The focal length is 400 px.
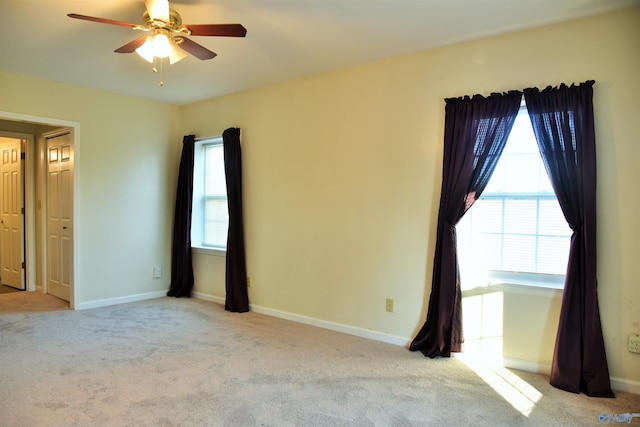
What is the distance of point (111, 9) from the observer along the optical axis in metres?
2.71

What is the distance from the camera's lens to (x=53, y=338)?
3.54 metres

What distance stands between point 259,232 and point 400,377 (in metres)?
2.32

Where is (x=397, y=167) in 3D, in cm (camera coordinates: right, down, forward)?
(68, -41, 349)

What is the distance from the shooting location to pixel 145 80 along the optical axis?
168 inches

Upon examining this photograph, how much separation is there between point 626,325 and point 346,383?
6.19ft

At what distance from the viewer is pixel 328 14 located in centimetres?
274

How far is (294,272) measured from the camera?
4203 mm

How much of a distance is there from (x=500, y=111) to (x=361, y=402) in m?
2.27

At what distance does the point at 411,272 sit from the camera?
3.43 meters

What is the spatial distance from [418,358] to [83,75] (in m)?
4.26

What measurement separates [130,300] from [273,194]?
234 cm

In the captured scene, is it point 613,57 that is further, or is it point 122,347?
point 122,347

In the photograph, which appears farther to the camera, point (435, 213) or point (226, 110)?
point (226, 110)

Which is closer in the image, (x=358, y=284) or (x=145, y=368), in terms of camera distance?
(x=145, y=368)

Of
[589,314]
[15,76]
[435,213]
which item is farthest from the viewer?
[15,76]

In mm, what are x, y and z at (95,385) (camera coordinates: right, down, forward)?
(-1493, 1144, 2637)

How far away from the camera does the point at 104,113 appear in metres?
4.74

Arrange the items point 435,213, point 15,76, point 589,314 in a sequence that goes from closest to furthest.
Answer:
point 589,314, point 435,213, point 15,76

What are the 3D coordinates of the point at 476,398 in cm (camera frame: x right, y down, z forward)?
(99, 117, 252)

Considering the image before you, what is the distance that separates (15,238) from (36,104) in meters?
2.43

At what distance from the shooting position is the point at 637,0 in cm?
251

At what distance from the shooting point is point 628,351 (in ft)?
8.54
